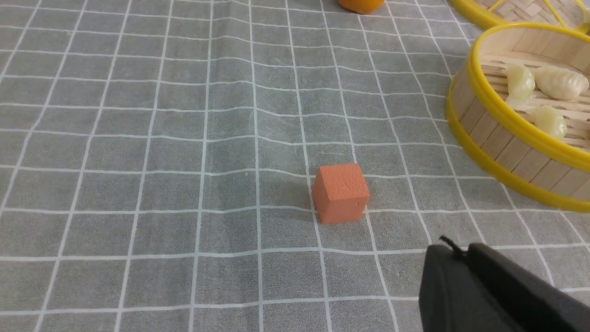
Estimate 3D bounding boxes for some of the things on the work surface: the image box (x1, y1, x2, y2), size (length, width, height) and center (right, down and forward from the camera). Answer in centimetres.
orange cube: [312, 163, 370, 224], [4.0, 3.7, 3.3], [3.5, 2.5, 34.4] cm

